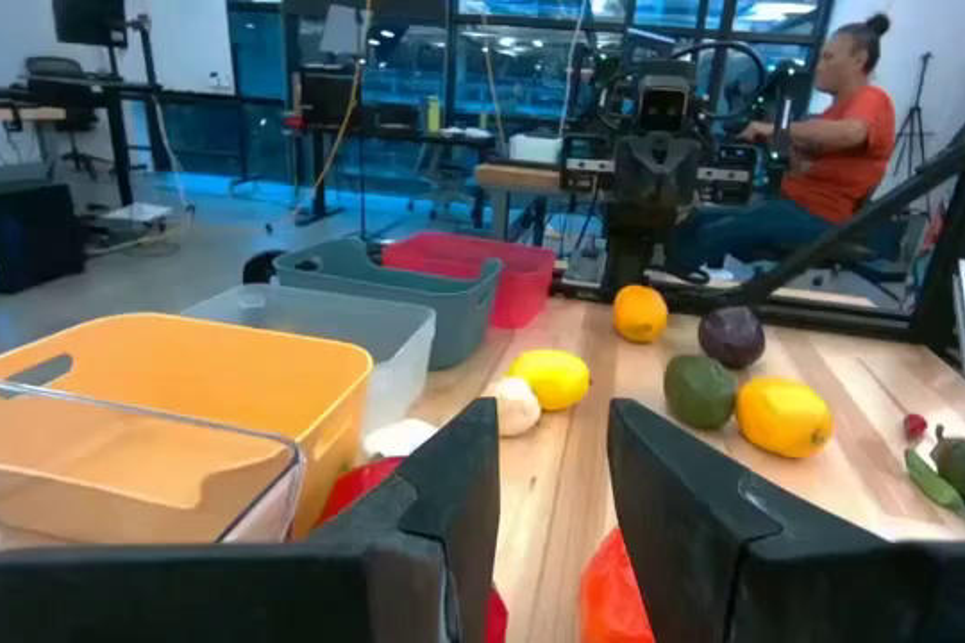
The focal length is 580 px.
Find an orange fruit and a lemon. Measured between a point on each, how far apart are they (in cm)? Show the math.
Orange fruit: at (640, 304), depth ≈ 62.3 cm
Lemon: at (553, 368), depth ≈ 46.7 cm
Gap across the image ≈ 12.3 cm
Depth gap = 62.3 - 46.7 = 15.6 cm
Total distance = sqrt(gap across the image^2 + depth gap^2) = sqrt(12.3^2 + 15.6^2) = 19.9 cm
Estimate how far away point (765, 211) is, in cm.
220.5
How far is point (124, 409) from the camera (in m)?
0.403
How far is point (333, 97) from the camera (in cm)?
411.9
